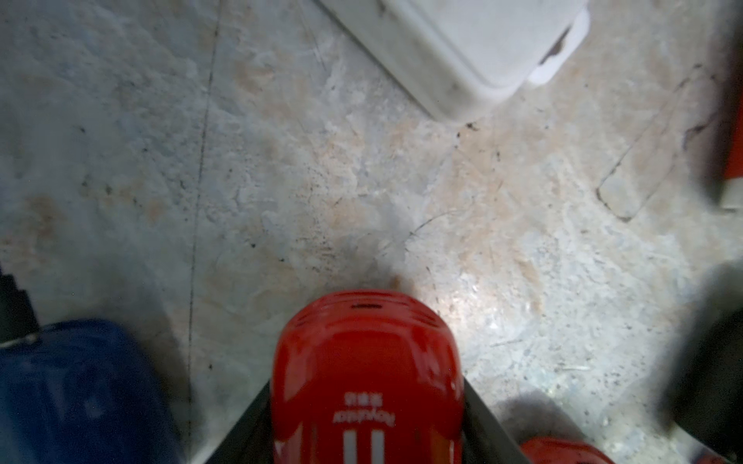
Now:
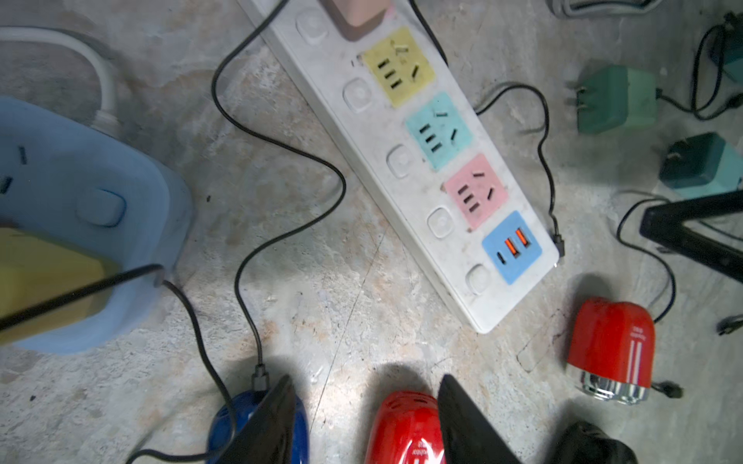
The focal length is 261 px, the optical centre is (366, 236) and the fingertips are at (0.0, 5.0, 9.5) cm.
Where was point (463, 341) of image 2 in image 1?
[466, 176]
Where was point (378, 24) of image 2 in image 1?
out of view
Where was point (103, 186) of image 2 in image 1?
out of view
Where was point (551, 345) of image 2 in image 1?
[680, 154]
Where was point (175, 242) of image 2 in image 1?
out of view
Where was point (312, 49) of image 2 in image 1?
out of view
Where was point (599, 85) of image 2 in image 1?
out of view
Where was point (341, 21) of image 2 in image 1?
out of view
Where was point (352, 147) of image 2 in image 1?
out of view
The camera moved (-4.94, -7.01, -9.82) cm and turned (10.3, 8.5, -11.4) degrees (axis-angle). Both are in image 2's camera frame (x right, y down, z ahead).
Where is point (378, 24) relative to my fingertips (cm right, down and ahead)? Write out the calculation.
Same point in image 1: out of view, so can't triangulate
Estimated depth ~ 14.6 cm
Right of the camera ~ 0.7 cm
Down from the camera ~ -11.2 cm
From the fingertips = (right, down, depth) - fingertips = (0.7, -11.2, 14.6) - (0.0, 5.0, 9.5) = (0.7, -16.2, 5.1) cm
Between the fingers? no
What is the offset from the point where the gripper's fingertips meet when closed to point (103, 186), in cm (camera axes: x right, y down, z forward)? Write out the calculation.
Same point in image 1: out of view, so can't triangulate
Estimated depth ~ 12.7 cm
Right of the camera ~ -12.9 cm
Down from the camera ~ -2.3 cm
From the fingertips = (right, down, depth) - fingertips = (-12.9, -2.3, 12.7) - (0.0, 5.0, 9.5) = (-12.9, -7.3, 3.2) cm
Between the fingers? no
